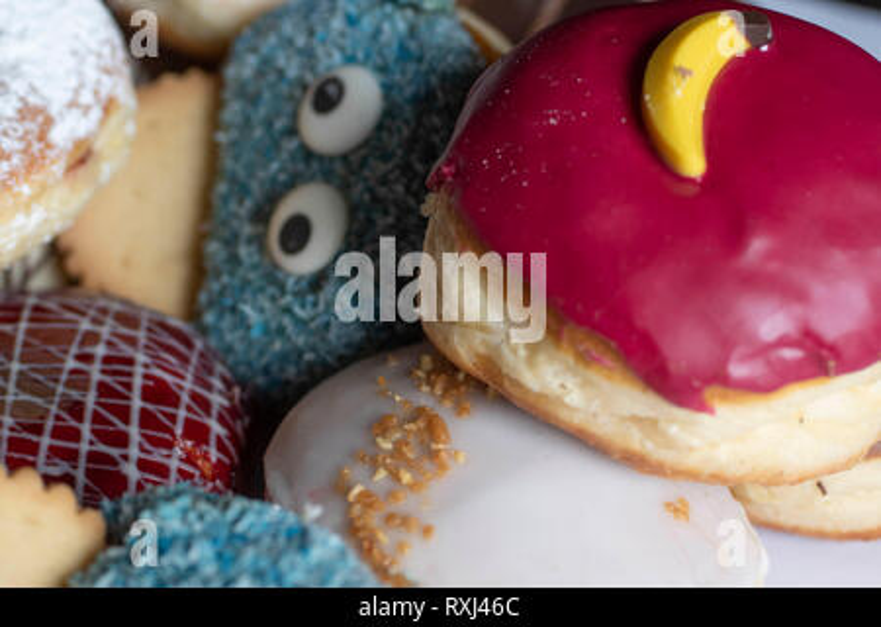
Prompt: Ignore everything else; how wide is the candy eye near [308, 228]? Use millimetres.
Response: Approx. 18 mm.

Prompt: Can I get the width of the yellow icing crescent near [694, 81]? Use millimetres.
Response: Approx. 10 mm.

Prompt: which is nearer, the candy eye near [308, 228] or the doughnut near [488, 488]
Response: The doughnut.

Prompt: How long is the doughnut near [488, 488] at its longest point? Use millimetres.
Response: Approx. 81 mm.

